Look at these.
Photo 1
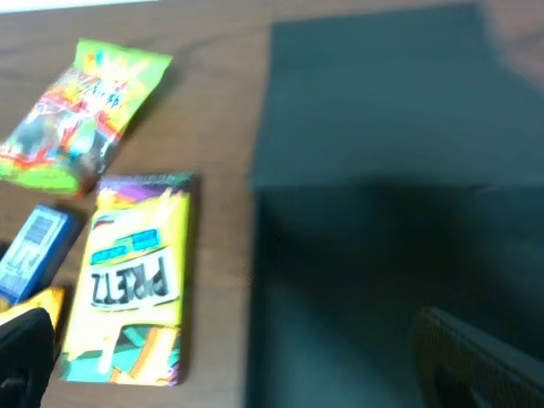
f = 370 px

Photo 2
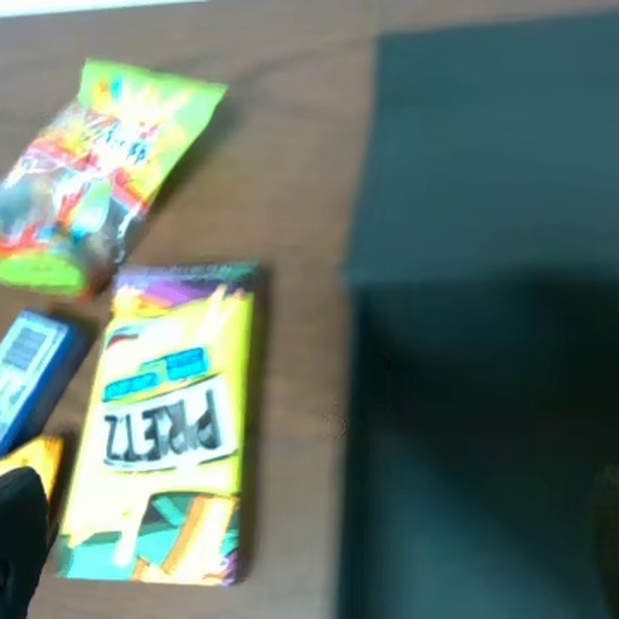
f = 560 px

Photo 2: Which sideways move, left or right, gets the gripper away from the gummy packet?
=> Right.
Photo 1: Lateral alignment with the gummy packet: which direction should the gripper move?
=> Left.
